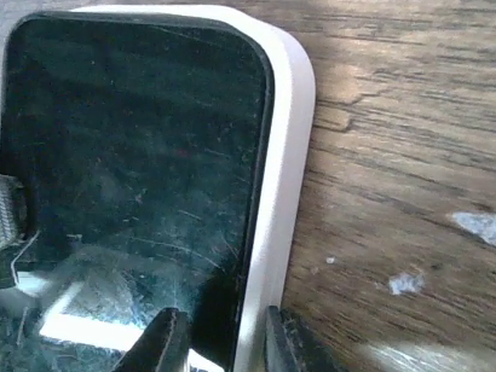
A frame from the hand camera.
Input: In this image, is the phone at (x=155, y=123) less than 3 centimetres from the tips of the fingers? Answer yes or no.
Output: No
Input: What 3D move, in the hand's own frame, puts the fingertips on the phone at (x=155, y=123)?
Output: 1.5 centimetres left, 3.8 centimetres up, 2.0 centimetres forward
